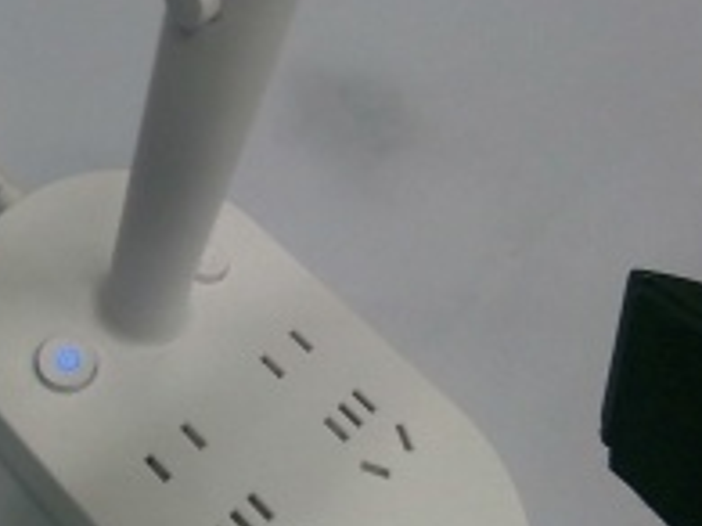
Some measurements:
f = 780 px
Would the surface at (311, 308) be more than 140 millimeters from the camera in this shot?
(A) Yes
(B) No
(A)

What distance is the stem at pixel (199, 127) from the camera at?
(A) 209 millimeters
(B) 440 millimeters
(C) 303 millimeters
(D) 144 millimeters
(D)

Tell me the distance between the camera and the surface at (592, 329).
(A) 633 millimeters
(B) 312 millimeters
(B)

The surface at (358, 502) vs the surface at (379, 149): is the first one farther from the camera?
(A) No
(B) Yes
(A)

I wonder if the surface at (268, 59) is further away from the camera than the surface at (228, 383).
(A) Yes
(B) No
(B)

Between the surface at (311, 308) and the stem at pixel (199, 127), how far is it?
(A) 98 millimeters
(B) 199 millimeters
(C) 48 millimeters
(A)

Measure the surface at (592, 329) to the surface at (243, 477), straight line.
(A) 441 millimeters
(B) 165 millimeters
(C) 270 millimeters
(B)

